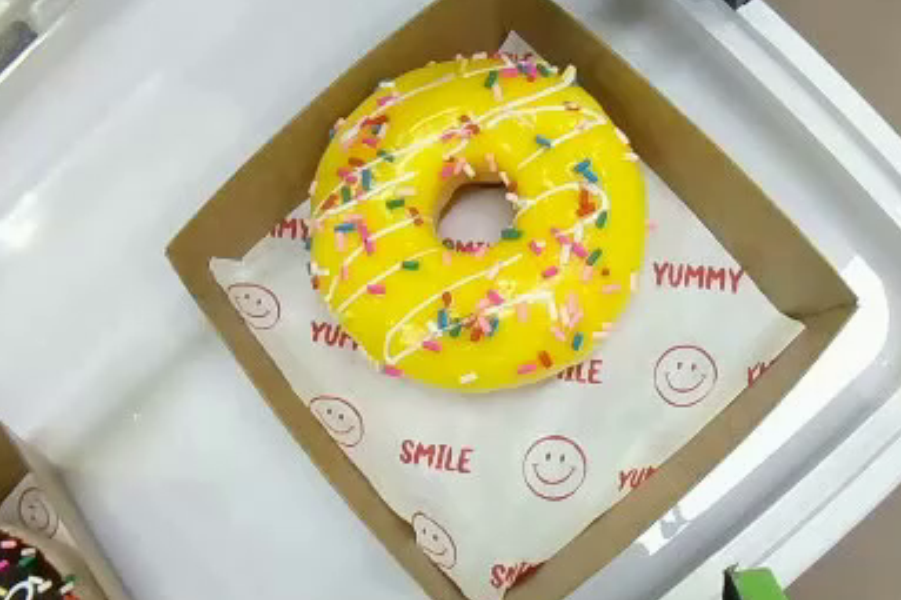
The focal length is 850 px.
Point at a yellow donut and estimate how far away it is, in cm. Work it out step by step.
Location: (495, 318)
Edges: (478, 55), (478, 389)
Apparent size = 389 − 55 = 334 px
Physical size ≈ 9.1 cm
Distance = focal length × physical size / apparent size = 850 × 9.1 / 334 = 23.2 cm
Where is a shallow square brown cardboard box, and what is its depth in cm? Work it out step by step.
Location: (495, 3)
Edges: (322, 92), (684, 491)
Apparent size = √((684 − 322)² + (491 − 92)²) = 539 px
Physical size ≈ 14.7 cm
Distance = focal length × physical size / apparent size = 850 × 14.7 / 539 = 23.2 cm
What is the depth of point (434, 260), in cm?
21.7
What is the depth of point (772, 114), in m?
0.23
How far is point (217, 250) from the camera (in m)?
0.24
